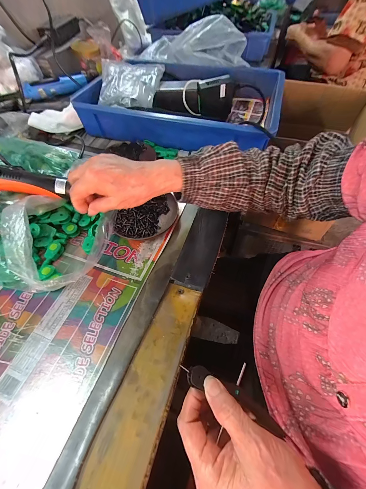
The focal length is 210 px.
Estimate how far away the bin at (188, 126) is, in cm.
48.5
